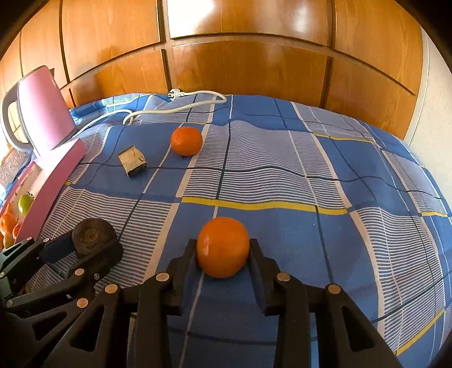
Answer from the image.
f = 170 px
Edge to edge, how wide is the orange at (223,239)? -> 3.3 cm.
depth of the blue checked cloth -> 15.1 cm.
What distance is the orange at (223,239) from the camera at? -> 10.1 cm.
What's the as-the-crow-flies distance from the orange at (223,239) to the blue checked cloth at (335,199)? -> 12.7 cm.
